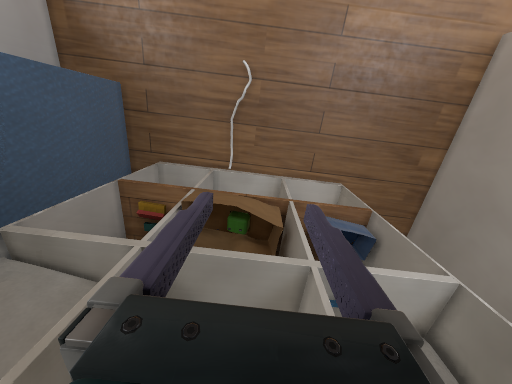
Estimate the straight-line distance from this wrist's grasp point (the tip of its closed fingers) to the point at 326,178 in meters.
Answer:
1.386

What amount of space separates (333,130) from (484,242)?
1061 mm

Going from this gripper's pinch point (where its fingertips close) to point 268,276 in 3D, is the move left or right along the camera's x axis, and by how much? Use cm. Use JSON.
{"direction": "right", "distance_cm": 3.5}

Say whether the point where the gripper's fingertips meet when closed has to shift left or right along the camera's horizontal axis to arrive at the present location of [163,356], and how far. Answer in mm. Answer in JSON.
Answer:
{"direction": "left", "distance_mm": 24}

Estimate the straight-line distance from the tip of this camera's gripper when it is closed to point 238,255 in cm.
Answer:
44.2

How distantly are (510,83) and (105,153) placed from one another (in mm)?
2372

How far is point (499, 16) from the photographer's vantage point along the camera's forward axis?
1.074 meters

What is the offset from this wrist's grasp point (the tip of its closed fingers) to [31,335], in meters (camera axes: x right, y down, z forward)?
(-0.527, 0.322, 0.276)

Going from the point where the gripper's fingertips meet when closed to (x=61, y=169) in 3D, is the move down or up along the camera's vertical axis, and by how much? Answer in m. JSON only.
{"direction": "up", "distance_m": 0.124}

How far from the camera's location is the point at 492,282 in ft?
3.332

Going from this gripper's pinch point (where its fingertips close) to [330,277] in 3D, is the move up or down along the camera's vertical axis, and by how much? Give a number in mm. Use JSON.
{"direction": "down", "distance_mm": 34}

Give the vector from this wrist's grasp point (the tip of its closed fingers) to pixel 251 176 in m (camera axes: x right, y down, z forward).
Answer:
(-0.036, -0.127, 1.226)

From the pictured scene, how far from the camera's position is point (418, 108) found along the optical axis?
1.253m

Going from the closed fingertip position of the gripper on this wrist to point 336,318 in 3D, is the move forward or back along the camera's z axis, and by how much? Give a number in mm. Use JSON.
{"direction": "back", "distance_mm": 111}

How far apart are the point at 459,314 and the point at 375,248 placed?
406mm

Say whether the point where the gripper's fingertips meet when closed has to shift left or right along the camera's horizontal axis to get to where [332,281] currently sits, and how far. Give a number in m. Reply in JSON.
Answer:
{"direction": "right", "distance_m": 0.038}

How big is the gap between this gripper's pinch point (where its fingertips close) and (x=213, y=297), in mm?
576

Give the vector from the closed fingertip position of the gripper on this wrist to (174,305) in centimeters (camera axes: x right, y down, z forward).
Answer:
(-2.6, 2.0, -11.3)

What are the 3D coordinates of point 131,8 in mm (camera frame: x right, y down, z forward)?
(-728, -1073, 1113)

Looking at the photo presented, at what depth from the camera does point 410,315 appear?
2.032ft
